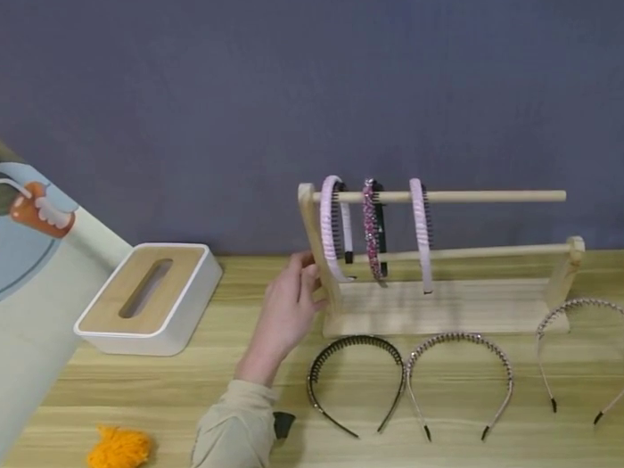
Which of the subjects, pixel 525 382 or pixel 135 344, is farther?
pixel 135 344

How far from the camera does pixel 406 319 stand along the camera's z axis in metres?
0.555

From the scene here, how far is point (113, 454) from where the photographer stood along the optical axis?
47.5 cm

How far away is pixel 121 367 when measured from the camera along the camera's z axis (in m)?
0.602

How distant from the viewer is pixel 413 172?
491 millimetres

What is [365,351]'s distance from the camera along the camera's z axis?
537 mm

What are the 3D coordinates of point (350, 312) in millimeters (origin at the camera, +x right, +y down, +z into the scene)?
(53, 123, 587)

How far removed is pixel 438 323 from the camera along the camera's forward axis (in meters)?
0.539

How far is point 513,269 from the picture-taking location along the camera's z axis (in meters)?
0.590

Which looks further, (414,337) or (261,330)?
(414,337)

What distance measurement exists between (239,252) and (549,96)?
0.516 m

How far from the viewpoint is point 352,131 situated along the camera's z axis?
1.550ft

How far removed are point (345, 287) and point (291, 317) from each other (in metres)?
0.197

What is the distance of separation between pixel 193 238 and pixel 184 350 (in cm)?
19.5

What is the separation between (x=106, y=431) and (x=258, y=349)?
22.1cm

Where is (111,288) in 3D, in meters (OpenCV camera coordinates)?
(-0.270, 0.086, 0.645)

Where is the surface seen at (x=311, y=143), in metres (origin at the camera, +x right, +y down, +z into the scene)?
(0.001, -0.114, 0.500)

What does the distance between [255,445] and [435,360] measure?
0.239 m

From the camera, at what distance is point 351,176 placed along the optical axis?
51.8 centimetres

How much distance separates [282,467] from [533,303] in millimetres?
393

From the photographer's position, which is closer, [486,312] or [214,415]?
[214,415]
